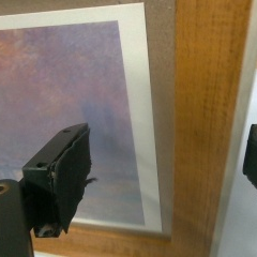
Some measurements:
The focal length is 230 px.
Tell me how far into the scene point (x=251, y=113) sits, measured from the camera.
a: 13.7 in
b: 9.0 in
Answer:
b
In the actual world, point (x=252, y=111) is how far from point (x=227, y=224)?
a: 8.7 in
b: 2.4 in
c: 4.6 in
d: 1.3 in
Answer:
c
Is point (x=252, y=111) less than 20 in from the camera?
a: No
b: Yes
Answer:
b
